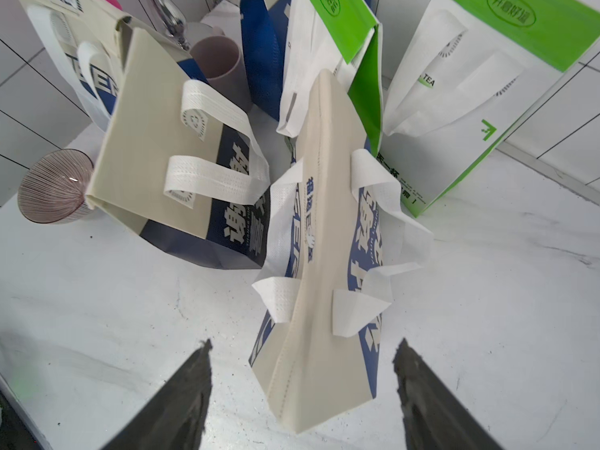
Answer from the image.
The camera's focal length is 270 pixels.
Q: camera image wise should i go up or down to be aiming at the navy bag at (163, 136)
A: To face the navy bag head-on, the arm should shift in its camera frame up.
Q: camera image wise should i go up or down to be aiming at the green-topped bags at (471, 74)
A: To face the green-topped bags head-on, the arm should shift in its camera frame up.
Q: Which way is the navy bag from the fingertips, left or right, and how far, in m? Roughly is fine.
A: For the fingers to line up with the navy bag, the hand should shift 0.10 meters left.
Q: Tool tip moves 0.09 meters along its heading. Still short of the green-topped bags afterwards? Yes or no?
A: Yes.
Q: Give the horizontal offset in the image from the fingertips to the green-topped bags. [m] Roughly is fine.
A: The arm's lateral step to align the jaws with the green-topped bags is 0.14 meters right.
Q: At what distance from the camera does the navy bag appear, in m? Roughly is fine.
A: The scene depth at the navy bag is 0.20 meters.
